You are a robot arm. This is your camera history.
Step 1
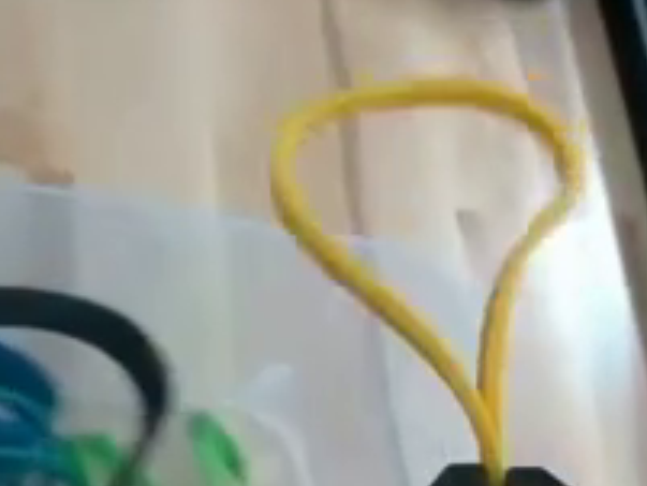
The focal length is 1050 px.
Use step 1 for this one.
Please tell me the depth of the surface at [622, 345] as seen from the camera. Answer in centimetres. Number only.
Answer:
37.4
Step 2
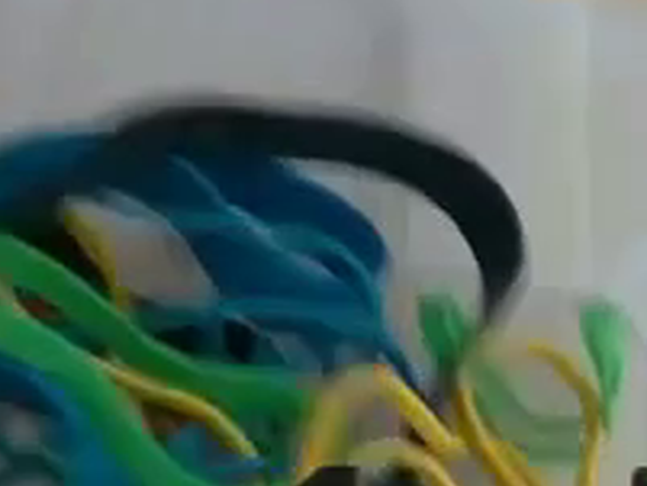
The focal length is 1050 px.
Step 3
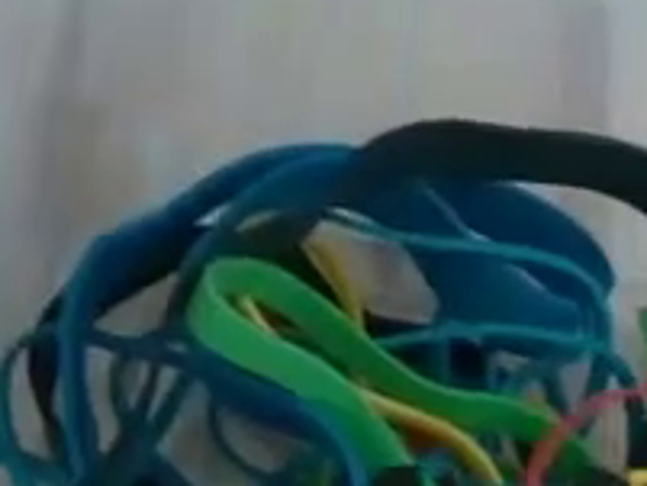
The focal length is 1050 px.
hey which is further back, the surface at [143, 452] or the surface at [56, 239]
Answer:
surface at [56, 239]
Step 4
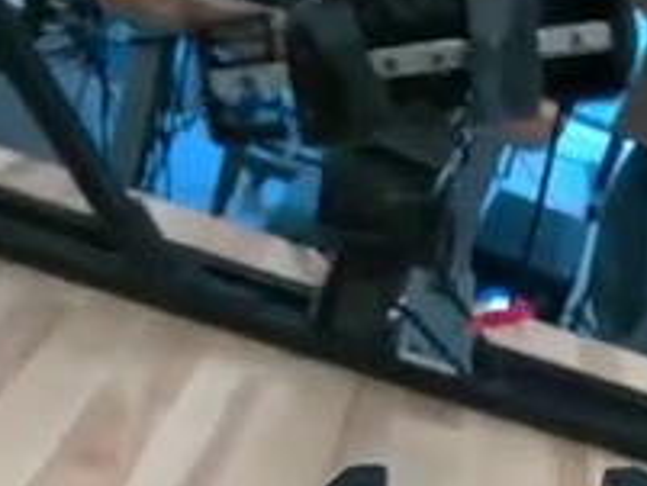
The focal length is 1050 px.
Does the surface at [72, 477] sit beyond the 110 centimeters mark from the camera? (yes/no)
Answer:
no
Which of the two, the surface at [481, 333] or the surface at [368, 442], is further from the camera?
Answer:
surface at [481, 333]
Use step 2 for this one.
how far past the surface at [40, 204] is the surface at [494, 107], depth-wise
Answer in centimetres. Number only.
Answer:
7.7
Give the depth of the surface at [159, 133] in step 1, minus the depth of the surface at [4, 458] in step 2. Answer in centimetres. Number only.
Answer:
16.0
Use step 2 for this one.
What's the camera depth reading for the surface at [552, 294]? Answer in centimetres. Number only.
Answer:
23.1
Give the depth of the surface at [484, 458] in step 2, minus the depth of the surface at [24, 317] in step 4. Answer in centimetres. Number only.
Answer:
-49.3
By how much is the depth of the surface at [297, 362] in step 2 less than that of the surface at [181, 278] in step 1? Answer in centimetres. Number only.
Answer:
12.8
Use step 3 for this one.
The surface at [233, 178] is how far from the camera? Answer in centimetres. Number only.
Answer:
18.2
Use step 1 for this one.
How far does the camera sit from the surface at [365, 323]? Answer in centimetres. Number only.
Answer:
32.8
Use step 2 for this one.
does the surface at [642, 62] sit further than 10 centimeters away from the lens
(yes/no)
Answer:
yes
